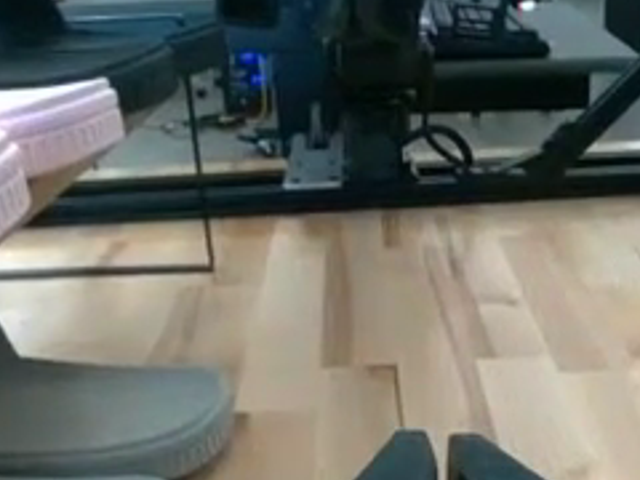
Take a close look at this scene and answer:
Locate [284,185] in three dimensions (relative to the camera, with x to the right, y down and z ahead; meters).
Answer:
(-0.033, -0.049, 0.807)

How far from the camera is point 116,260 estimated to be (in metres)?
0.721

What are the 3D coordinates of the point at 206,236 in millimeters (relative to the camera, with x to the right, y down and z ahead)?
(-92, -2, 714)

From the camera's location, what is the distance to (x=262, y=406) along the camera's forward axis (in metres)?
0.493

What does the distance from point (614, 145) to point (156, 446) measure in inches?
23.81

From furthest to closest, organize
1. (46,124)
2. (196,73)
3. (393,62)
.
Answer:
(393,62) → (196,73) → (46,124)

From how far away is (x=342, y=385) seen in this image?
0.512 meters

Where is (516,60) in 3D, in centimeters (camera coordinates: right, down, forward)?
(24.6, -22.4, 109.6)

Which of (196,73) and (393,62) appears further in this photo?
(393,62)

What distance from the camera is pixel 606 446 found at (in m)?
0.438

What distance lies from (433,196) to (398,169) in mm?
40

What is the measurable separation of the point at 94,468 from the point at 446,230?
420 mm

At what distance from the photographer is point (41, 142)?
1.130ft

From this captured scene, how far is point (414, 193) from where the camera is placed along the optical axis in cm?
80.0

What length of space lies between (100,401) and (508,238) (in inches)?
15.58

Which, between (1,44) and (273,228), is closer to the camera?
(1,44)

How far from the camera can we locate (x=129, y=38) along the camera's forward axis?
0.530m

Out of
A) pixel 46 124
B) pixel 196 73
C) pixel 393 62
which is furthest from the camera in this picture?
pixel 393 62

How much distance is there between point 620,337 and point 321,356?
192 millimetres

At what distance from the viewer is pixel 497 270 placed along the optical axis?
65.5cm

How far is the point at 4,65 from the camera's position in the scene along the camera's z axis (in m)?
0.484

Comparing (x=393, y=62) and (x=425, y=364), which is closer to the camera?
(x=425, y=364)

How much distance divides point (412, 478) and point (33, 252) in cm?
71.1
